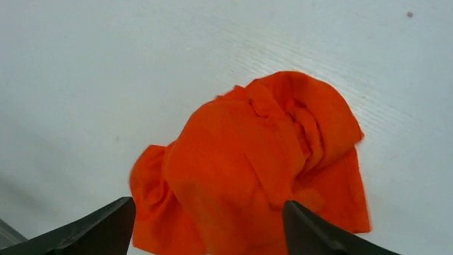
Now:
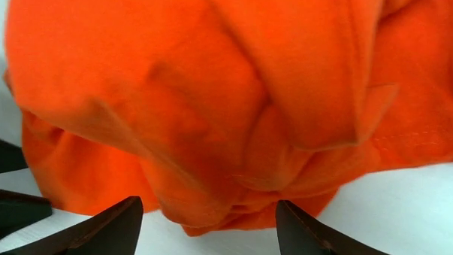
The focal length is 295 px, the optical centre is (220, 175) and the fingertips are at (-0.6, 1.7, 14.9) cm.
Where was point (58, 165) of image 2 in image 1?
[152, 225]
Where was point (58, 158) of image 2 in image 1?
[153, 221]
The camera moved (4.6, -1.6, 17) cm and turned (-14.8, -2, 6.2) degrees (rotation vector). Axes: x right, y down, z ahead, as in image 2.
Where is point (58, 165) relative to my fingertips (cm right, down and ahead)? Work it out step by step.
In image 1: (152, 225)
Lens distortion: small
Corrected for the turn = (152, 225) rotated by (14.8, 2, -6.2) degrees = (165, 155)
Disparity in x = 165 - 58 = 107 px
Pixels from centre = 165 - 220 = -55 px
Depth = (focal length * move right - pixels from centre * move ahead) / disparity = (295 * 4.6 - (-55) * 17) / 107 = (1357 - (-935)) / 107 = 2292 / 107 = 21.4 cm
Right of the camera = (x - centre x) * depth / focal length = (58 - 220) * 21.4 / 295 = -11.8 cm
Down from the camera = (y - centre y) * depth / focal length = (165 - 175) * 21.4 / 295 = -0.7 cm
From the fingertips = (right, down, depth) - fingertips = (-11.8, -0.7, 21.4) - (-0.6, 1.7, 14.9) = (-11.2, -2.4, 6.5) cm
Between the fingers? no
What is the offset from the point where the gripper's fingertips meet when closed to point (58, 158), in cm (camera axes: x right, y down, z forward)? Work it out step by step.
In image 1: (153, 221)
Lens distortion: small
Corrected for the turn = (153, 221) rotated by (14.8, 2, -6.2) degrees = (166, 151)
Disparity in x = 166 - 58 = 108 px
Pixels from centre = 166 - 220 = -54 px
Depth = (focal length * move right - pixels from centre * move ahead) / disparity = (295 * 4.6 - (-54) * 17) / 108 = (1357 - (-918)) / 108 = 2275 / 108 = 21.1 cm
Right of the camera = (x - centre x) * depth / focal length = (58 - 220) * 21.1 / 295 = -11.6 cm
Down from the camera = (y - centre y) * depth / focal length = (158 - 175) * 21.1 / 295 = -1.2 cm
From the fingertips = (right, down, depth) - fingertips = (-11.6, -1.2, 21.1) - (-0.6, 1.7, 14.9) = (-11.0, -2.9, 6.2) cm
Between the fingers? no
